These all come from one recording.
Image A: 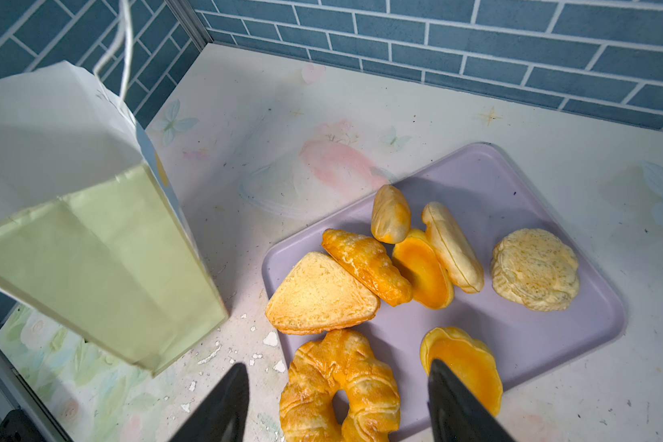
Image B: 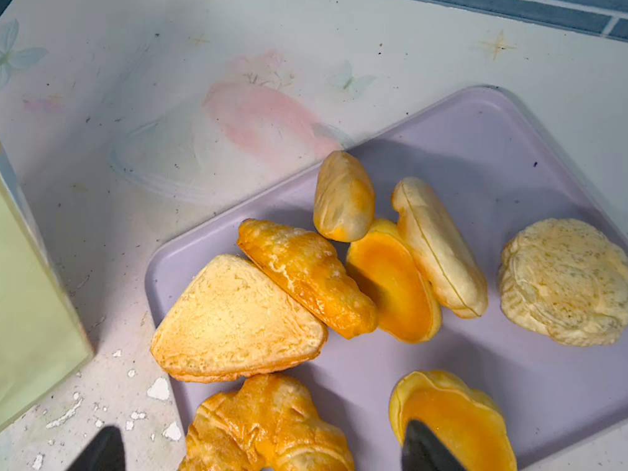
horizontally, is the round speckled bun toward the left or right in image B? right
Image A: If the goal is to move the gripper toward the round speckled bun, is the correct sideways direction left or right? right
